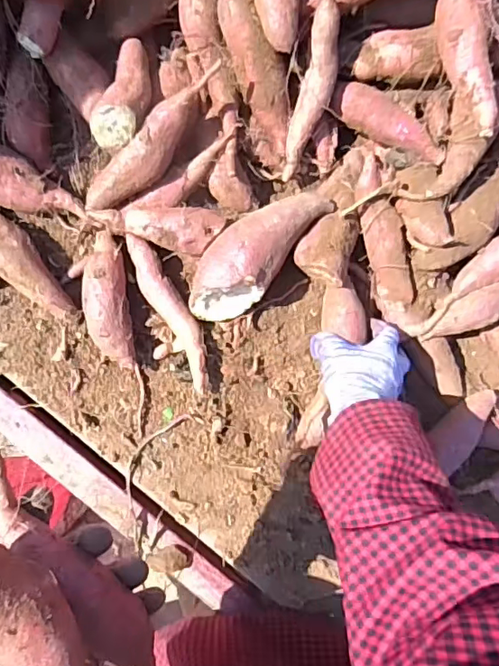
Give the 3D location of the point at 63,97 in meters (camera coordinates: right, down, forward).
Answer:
(-0.199, -0.249, 0.563)

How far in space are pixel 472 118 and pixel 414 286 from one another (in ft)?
0.555

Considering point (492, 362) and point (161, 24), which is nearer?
point (161, 24)

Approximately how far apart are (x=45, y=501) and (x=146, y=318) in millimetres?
295

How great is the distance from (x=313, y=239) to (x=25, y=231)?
0.307m

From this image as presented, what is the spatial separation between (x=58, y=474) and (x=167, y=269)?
26.5 centimetres

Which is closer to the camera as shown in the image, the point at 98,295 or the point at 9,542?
the point at 9,542

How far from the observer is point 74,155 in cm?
59.0

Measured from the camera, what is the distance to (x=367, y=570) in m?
0.346

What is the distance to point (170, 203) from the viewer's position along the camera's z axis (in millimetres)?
571

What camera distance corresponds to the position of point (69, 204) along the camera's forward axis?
562 millimetres

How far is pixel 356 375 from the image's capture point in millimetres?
485

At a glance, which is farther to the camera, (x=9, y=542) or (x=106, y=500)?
(x=106, y=500)

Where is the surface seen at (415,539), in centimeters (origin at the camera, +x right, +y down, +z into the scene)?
(10.7, 13.4, 34.3)

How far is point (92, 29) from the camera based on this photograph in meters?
0.566

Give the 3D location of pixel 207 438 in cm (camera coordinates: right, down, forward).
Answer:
(-4.8, 11.9, 58.6)

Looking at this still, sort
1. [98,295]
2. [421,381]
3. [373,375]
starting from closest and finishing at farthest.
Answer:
[373,375] → [98,295] → [421,381]

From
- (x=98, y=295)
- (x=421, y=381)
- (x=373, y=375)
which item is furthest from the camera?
(x=421, y=381)

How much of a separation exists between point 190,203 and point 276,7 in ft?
0.650

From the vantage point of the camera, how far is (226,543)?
58.7 centimetres

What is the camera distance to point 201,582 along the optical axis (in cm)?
60.1

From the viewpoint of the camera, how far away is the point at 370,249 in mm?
585

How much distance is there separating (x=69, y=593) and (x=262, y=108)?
1.603ft
